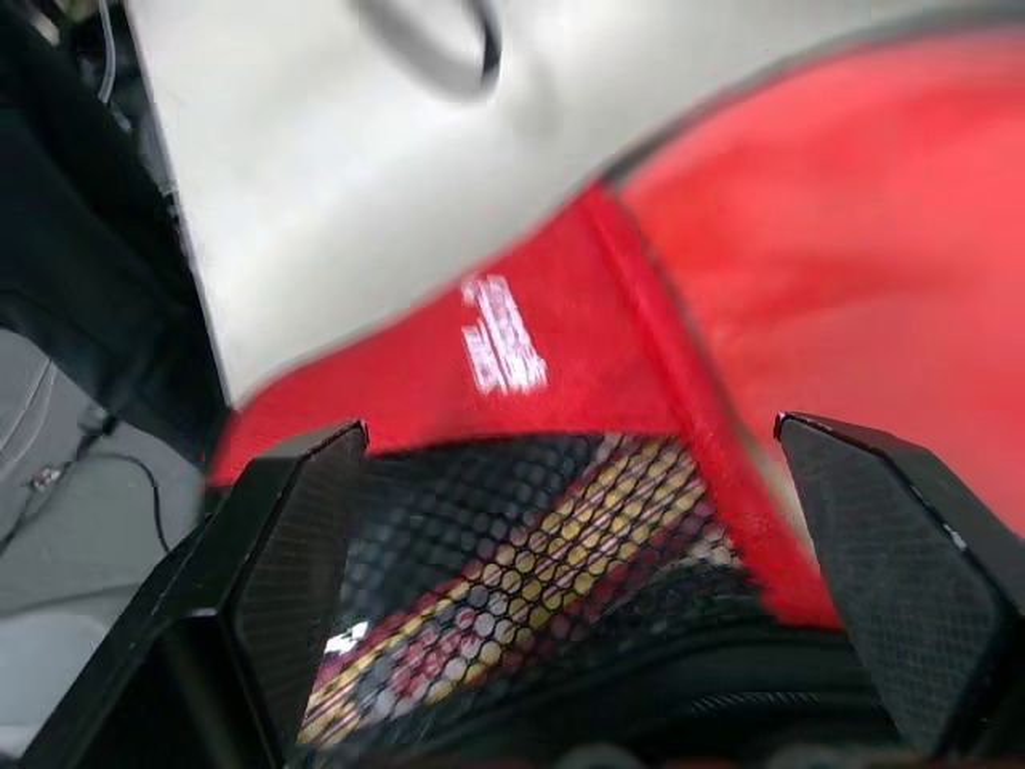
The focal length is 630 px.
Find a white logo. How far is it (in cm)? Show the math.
Location: (506, 364)
Edges: (467, 344), (525, 328)
Size in the image = √((525 - 467)² + (344 - 328)²) = 60 px
True size ≈ 1.4 cm
Depth = focal length · true size / size in the image = 630 · 1.4 / 60 = 14.7 cm
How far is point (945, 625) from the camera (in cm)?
6.6
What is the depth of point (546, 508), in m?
0.12
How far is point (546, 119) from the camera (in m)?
0.22
